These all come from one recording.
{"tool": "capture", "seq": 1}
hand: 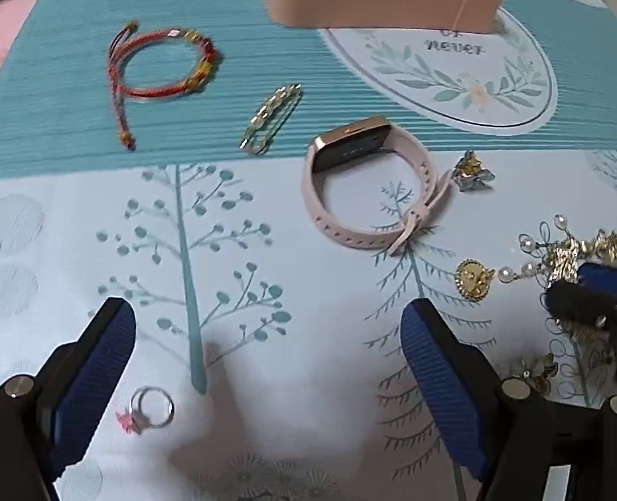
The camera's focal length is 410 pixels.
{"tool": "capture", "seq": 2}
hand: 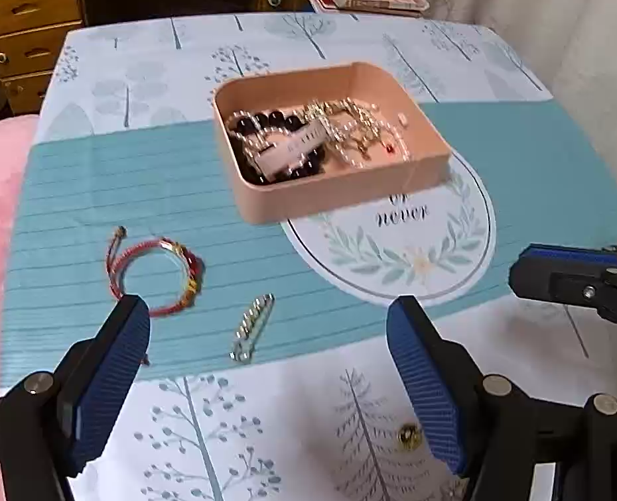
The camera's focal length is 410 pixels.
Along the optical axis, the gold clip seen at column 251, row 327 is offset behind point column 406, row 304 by 0.153 meters.
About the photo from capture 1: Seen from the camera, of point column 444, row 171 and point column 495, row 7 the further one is point column 495, row 7.
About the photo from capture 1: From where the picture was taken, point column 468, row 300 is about 0.182 meters away.
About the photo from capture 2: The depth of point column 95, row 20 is 0.911 meters.
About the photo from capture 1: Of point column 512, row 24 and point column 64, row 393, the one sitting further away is point column 512, row 24.
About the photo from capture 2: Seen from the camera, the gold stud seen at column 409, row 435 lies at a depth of 0.247 meters.
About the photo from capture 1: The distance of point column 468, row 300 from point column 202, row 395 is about 0.124 meters.
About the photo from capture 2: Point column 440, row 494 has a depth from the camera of 0.229 meters.
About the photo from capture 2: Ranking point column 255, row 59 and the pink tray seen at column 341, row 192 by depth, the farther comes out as point column 255, row 59.
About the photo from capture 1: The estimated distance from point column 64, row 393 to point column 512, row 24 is 0.394 meters.
